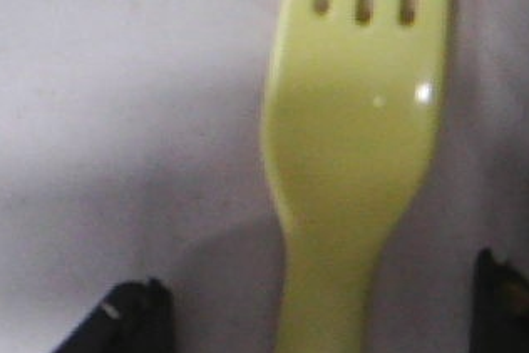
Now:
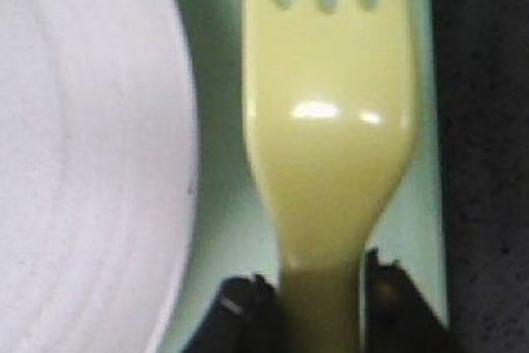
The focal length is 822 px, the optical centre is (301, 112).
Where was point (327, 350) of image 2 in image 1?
moved
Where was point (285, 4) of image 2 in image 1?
moved
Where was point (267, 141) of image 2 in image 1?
moved
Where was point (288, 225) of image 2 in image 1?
moved
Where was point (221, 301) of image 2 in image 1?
on the gripper
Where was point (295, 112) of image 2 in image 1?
moved
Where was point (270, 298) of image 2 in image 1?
on the gripper
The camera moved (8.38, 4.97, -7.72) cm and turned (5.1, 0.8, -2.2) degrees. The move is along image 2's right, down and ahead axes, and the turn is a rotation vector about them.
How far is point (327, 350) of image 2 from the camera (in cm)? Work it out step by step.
Same point in image 1: it moved, so can't triangulate
Depth by eye ≈ 10.8 cm
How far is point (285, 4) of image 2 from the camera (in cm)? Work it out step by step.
Same point in image 1: it moved, so can't triangulate
Depth by eye ≈ 11.6 cm
